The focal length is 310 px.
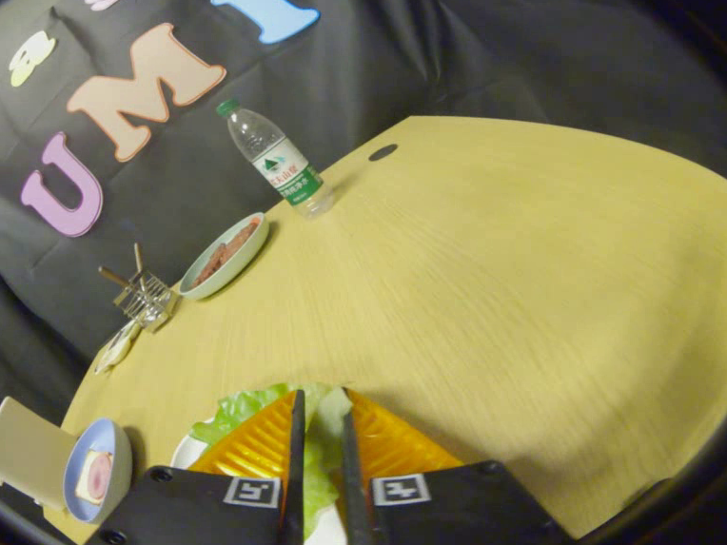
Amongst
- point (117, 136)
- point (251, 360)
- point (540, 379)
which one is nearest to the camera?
point (540, 379)

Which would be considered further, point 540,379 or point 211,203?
point 211,203

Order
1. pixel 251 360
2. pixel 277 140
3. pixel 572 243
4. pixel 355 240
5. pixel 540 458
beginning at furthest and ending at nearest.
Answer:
pixel 277 140, pixel 355 240, pixel 251 360, pixel 572 243, pixel 540 458

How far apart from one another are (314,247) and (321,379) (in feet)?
0.681

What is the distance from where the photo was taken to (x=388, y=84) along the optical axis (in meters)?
0.628

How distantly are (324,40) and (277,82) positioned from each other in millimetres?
176

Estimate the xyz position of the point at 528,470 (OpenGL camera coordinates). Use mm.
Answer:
(71, -90, -87)

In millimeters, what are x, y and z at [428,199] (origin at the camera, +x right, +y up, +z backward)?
(68, 85, -307)

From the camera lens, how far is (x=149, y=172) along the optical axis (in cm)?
61.4

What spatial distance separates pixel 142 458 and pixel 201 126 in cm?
76.2

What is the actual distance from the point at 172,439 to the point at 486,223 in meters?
0.355

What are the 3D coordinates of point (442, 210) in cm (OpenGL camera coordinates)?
(7.4, 6.5, -27.7)

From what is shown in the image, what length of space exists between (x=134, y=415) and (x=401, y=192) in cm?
47.0

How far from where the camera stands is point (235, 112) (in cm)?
34.2

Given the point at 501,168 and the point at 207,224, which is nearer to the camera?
the point at 501,168

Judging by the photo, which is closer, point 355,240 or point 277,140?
point 355,240

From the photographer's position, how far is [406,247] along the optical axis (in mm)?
264

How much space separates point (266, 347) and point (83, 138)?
33.20 inches

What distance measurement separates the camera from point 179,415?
238 mm

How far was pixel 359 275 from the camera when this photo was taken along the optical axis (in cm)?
27.0

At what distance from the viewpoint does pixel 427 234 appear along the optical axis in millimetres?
261

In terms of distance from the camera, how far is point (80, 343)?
74.8cm

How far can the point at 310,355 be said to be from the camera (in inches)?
8.71
